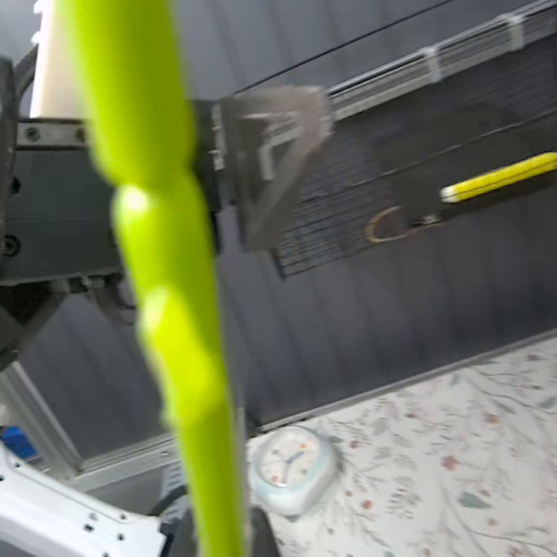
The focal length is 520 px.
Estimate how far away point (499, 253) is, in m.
0.692
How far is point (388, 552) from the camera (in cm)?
53.6
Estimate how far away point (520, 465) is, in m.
0.556
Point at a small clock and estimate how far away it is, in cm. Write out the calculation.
Position in the image: (293, 470)
Opposite edges: (263, 443), (322, 495)
Size in the image = √((322 − 263)² + (495 − 443)²) = 79 px
Physical size ≈ 9.6 cm
Depth = focal length × physical size ÷ size in the image = 520 × 9.6 ÷ 79 = 63.2 cm
